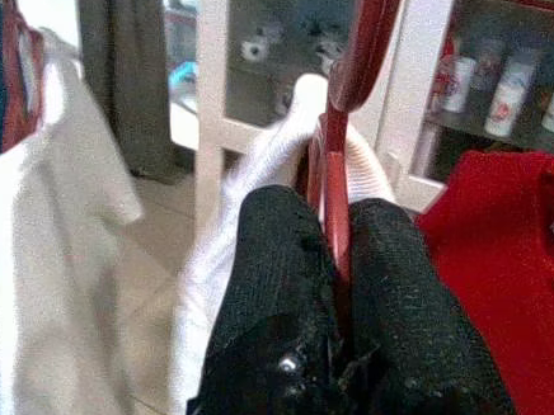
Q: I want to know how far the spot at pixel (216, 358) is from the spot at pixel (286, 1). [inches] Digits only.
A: 35.4
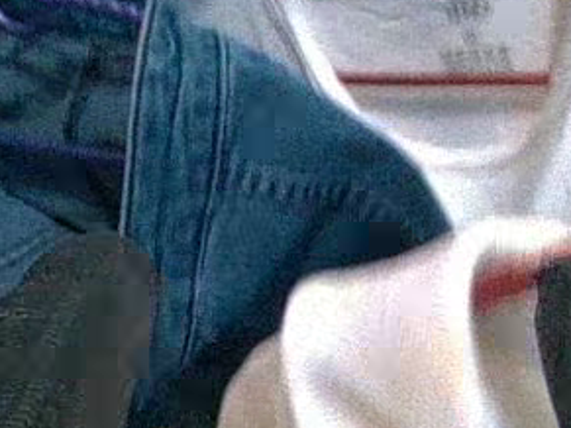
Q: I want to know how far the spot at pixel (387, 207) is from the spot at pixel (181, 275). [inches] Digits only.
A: 3.3
